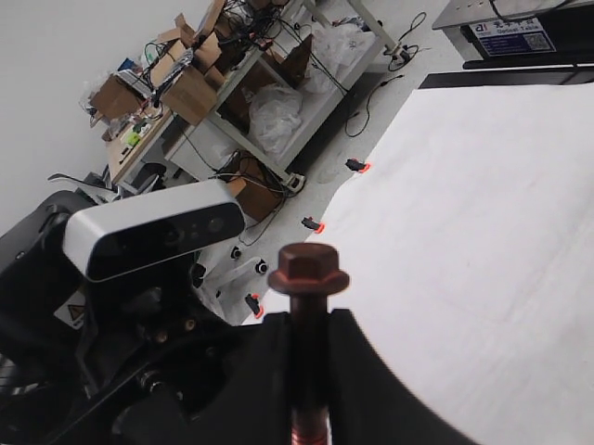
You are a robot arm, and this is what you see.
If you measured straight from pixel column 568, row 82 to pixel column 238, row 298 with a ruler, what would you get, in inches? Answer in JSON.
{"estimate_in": 77.1}
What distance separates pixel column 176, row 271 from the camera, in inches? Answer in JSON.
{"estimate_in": 7.3}
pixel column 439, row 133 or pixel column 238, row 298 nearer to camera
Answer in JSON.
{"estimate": "pixel column 439, row 133"}
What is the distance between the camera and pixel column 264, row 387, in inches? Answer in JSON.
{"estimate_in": 3.2}
